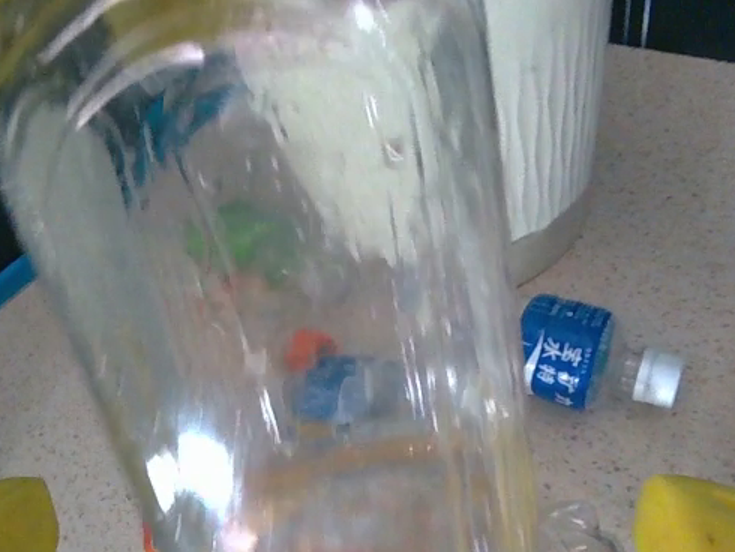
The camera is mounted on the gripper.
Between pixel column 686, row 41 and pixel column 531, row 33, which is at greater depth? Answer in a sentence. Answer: When pixel column 686, row 41 and pixel column 531, row 33 are compared by camera distance, the farther is pixel column 686, row 41.
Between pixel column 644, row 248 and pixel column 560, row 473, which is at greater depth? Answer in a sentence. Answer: When pixel column 644, row 248 and pixel column 560, row 473 are compared by camera distance, the farther is pixel column 644, row 248.
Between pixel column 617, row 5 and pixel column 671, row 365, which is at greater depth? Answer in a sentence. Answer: When pixel column 617, row 5 and pixel column 671, row 365 are compared by camera distance, the farther is pixel column 617, row 5.
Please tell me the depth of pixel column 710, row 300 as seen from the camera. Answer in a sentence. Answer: Looking through the camera, pixel column 710, row 300 is about 40.0 cm away.
